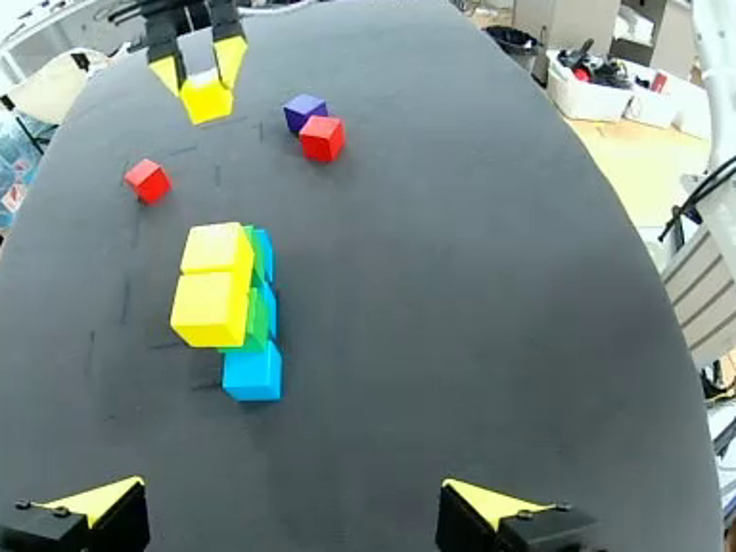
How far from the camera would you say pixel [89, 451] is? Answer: 22 centimeters, roughly.
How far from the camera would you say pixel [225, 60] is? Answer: 26 centimeters, roughly.
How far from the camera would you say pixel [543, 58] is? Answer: 167 centimeters, roughly.
